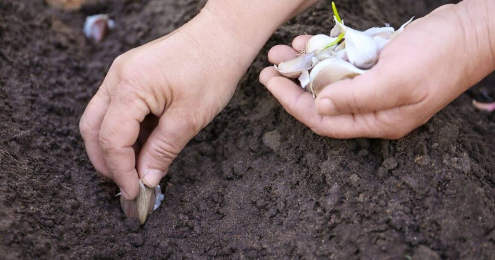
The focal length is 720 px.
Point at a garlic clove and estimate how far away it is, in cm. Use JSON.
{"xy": [331, 74], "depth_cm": 40.3}
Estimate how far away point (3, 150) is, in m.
0.446
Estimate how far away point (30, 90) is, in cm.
51.6
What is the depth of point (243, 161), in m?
0.463
